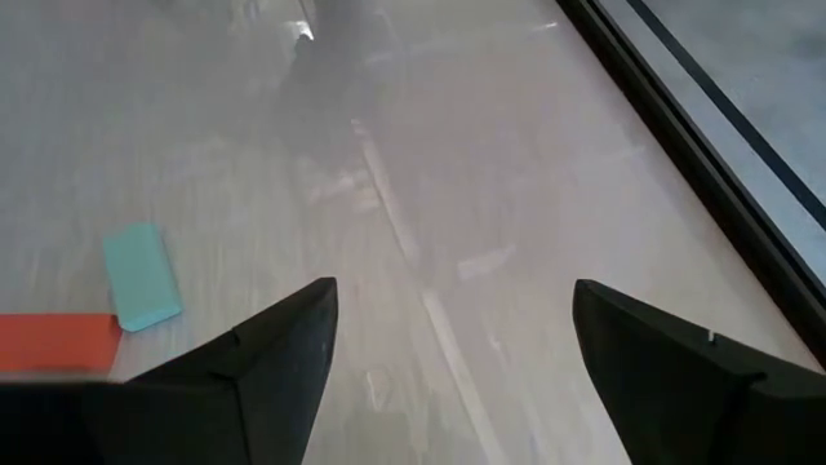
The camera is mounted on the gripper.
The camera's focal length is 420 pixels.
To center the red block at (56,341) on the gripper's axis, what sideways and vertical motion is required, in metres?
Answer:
left 0.207 m / down 0.082 m
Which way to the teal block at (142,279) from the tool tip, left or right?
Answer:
left
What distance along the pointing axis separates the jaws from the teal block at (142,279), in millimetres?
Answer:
126 mm
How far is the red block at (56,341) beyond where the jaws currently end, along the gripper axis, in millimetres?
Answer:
97 mm
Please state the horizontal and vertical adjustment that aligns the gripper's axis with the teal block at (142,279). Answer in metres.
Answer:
left 0.171 m / down 0.059 m
